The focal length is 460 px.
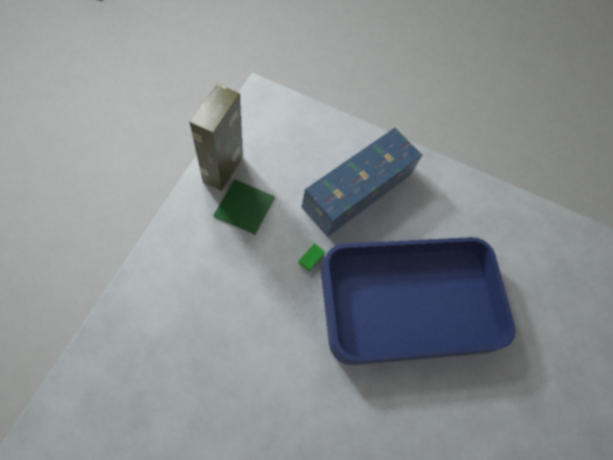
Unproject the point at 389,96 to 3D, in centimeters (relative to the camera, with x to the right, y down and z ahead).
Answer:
(31.3, -50.4, 172.1)

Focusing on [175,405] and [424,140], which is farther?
[424,140]

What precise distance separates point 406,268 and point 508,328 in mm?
185

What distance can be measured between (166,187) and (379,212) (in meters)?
0.882

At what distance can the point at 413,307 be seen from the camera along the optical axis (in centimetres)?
76.3

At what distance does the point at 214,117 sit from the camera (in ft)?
2.175

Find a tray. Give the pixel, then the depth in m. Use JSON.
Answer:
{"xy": [414, 300], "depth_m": 0.767}

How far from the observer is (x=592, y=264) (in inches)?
32.76

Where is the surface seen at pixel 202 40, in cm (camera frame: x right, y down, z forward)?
(-39.6, -72.4, 174.0)

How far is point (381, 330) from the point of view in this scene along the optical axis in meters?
0.742

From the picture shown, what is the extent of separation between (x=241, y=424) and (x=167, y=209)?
1.222ft

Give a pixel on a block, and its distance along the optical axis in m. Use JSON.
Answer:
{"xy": [311, 257], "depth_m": 0.766}

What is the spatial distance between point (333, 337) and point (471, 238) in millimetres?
296

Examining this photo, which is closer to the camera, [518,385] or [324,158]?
[518,385]

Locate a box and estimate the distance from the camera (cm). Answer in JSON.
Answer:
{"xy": [360, 180], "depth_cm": 77.1}

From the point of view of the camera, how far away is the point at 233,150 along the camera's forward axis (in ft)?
2.535

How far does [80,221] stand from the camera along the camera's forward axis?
1.404 metres

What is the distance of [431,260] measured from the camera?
800mm

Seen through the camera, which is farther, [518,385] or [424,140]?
[424,140]

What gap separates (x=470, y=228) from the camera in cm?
83.6
